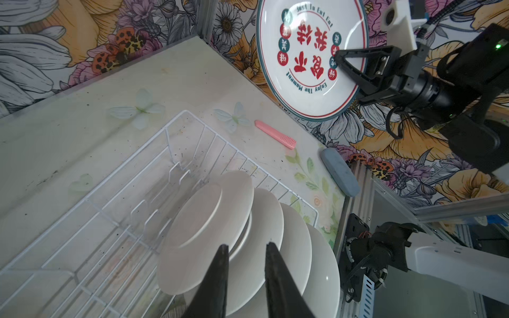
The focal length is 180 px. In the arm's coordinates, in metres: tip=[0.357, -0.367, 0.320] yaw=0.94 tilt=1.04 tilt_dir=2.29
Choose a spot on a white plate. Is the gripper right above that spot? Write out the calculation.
White plate: pixel (183, 264)
Where the gripper would land: (202, 261)
Gap right in the picture ≈ -0.021 m
Gap up in the picture ≈ -0.002 m
Picture right, in the arm's axes = (cos(yaw), sin(yaw)) = (cos(0.94), sin(0.94)) = (0.590, 0.808)
Picture up, in the arm's axes = (-sin(yaw), cos(yaw)) = (-0.808, 0.590)
Move = gap right · picture right + gap up · picture up = -0.021 · (0.590, 0.808) + (-0.002) · (-0.808, 0.590) = (-0.011, -0.018) m
Goal = tip + move = (0.357, -0.367) + (-0.011, -0.018) = (0.346, -0.385) m
Length of the move = √((-0.011)² + (-0.018)²) = 0.021 m
Lined up (within 0.02 m)? 0.021 ≥ 0.02, so no
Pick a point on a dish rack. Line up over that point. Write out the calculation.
Dish rack: pixel (83, 272)
Where the gripper would land: (202, 261)
Gap right in the picture ≈ -0.161 m
Gap up in the picture ≈ -0.011 m
Picture right, in the arm's axes = (cos(yaw), sin(yaw)) = (cos(0.94), sin(0.94)) = (0.590, 0.808)
Picture up, in the arm's axes = (-sin(yaw), cos(yaw)) = (-0.808, 0.590)
Move = gap right · picture right + gap up · picture up = -0.161 · (0.590, 0.808) + (-0.011) · (-0.808, 0.590) = (-0.086, -0.137) m
Goal = tip + move = (0.357, -0.367) + (-0.086, -0.137) = (0.271, -0.504) m
Length of the move = √((-0.086)² + (-0.137)²) = 0.162 m
Lined up before the move (within 0.02 m)? 0.162 ≥ 0.02, so no
